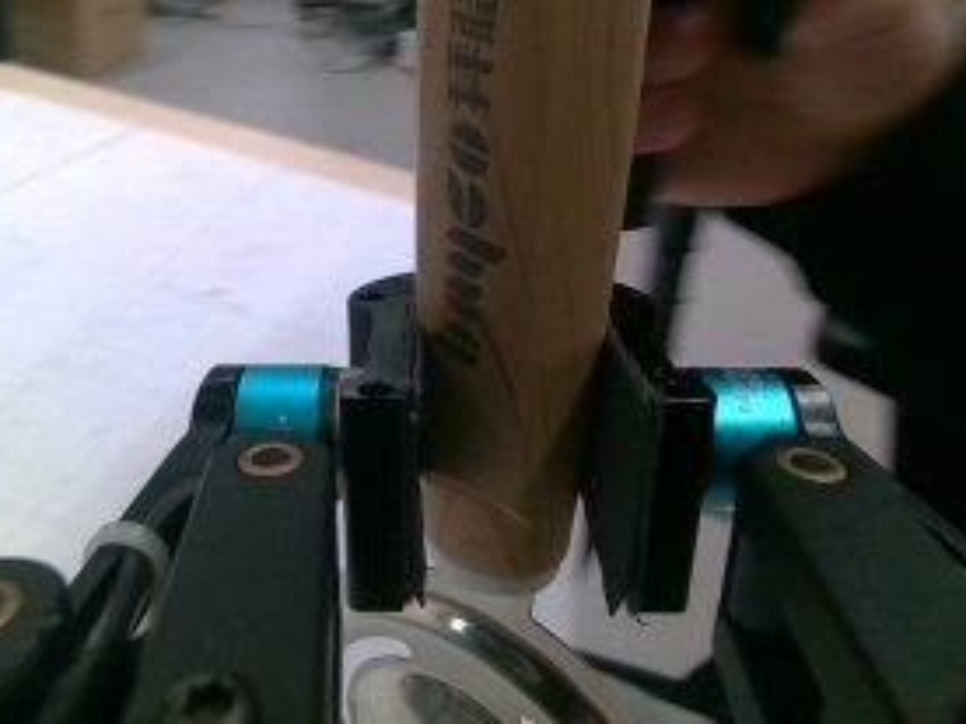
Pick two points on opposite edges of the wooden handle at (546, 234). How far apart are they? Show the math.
Actual size ~ 2.2 cm
Opposite edges: (421, 229), (617, 237)
Apparent size = sqrt((617 - 421)**2 + (237 - 229)**2) = 196 px
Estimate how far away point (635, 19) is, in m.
0.077
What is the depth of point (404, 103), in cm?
310.1
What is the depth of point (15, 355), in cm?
33.7
